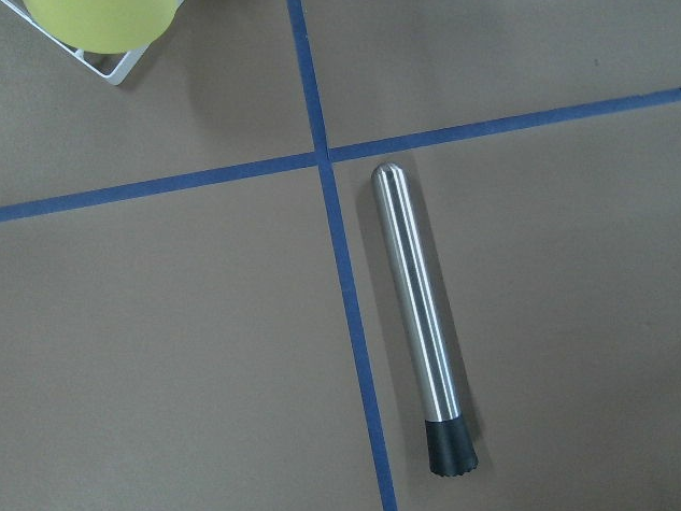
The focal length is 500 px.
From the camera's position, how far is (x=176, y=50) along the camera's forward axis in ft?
1.12

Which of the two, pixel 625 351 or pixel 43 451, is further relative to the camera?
pixel 625 351

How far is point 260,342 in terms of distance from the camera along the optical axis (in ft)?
1.12

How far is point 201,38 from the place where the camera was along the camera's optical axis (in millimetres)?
343

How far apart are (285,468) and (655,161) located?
340mm

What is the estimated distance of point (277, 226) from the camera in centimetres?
34.4

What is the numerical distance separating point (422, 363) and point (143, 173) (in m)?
0.23

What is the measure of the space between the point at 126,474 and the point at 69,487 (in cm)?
3.9

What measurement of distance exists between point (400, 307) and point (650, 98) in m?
0.24

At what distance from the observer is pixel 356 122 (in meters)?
0.35

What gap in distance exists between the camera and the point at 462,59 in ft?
1.16

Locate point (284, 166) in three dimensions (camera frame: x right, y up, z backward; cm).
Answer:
(-3.8, 6.1, -34.5)

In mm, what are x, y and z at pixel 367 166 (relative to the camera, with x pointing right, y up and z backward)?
(19, 62, -348)

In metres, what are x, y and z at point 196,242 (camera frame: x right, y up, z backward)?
(-0.098, 0.009, -0.341)

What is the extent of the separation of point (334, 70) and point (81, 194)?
19.1 centimetres

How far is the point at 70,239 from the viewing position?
0.34m

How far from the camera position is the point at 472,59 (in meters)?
0.35

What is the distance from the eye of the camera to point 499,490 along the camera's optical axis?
0.35 m

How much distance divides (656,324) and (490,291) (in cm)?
12.5
